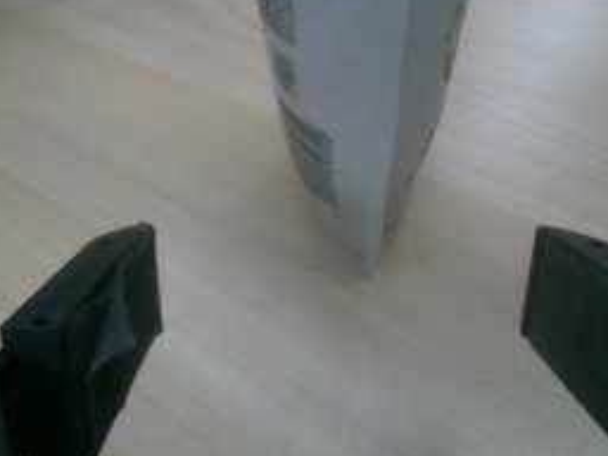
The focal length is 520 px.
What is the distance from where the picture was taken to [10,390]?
6.5 cm

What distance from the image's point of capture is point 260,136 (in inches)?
8.22

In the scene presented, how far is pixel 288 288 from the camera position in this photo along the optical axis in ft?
0.540

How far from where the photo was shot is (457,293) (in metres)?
0.162

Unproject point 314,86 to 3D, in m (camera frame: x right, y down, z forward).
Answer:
(0.003, -0.037, 0.133)

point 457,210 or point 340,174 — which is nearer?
point 340,174

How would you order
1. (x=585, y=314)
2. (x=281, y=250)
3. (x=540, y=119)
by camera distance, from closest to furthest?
1. (x=585, y=314)
2. (x=281, y=250)
3. (x=540, y=119)

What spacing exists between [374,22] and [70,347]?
0.089m

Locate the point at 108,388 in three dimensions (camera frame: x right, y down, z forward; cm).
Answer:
(-2.8, 2.3, 7.5)

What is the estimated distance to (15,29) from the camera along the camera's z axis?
0.875ft

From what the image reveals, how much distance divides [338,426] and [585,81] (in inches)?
7.16

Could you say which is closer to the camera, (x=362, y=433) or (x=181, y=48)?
(x=362, y=433)

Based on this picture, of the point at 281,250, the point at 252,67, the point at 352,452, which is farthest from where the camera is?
the point at 252,67

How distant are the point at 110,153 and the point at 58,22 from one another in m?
0.114

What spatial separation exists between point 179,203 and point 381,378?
0.095 m

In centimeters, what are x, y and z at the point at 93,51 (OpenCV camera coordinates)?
(-10.4, -8.8, 25.1)

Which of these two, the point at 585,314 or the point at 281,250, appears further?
the point at 281,250

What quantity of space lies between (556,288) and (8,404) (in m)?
0.086

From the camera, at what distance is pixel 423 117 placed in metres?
0.140

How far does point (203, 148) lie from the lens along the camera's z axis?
205mm

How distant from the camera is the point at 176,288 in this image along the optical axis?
0.166 meters

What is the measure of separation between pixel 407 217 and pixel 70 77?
171 mm

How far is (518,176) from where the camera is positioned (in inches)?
7.49
